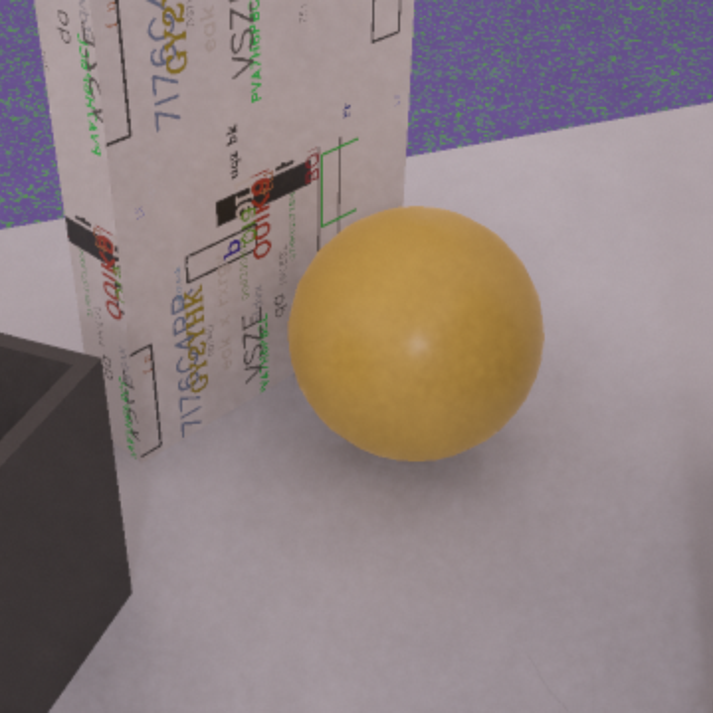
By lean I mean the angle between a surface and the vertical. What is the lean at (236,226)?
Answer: around 0 deg
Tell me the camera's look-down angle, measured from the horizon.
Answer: around 36 deg
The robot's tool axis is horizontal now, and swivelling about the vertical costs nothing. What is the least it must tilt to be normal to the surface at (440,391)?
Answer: around 12 deg
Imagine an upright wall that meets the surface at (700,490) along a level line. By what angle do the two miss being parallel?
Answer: around 90 deg
